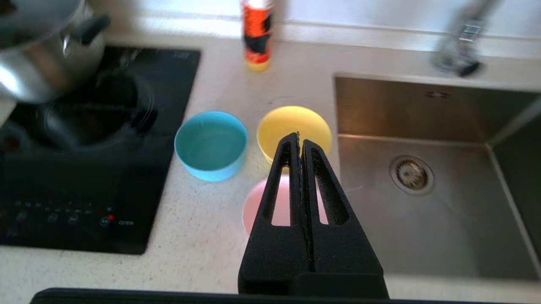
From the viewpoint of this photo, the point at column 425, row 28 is 23.7 inches away.
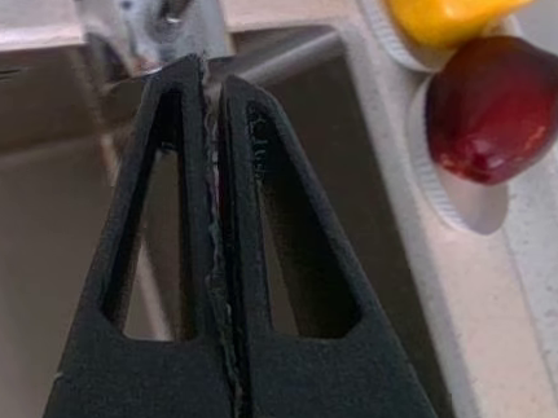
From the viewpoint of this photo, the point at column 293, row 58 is 20.1 inches away.
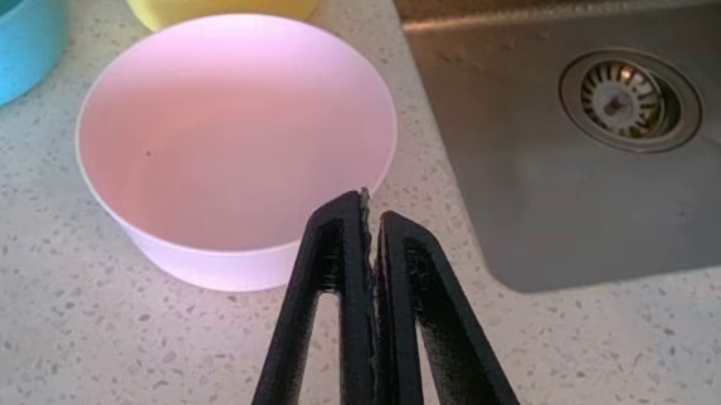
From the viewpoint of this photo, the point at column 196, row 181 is 13.3 inches away.
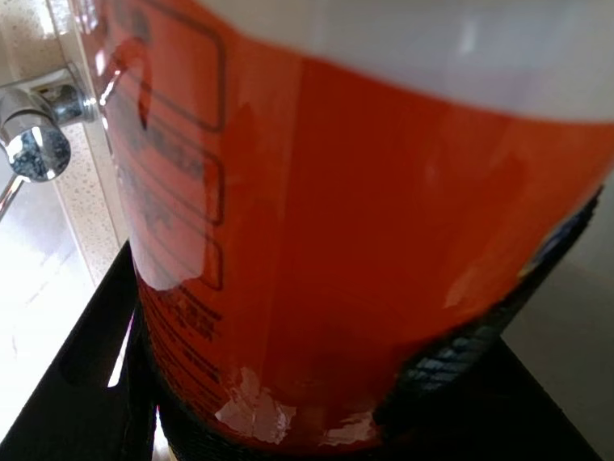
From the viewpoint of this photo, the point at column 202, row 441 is 3.1 inches away.
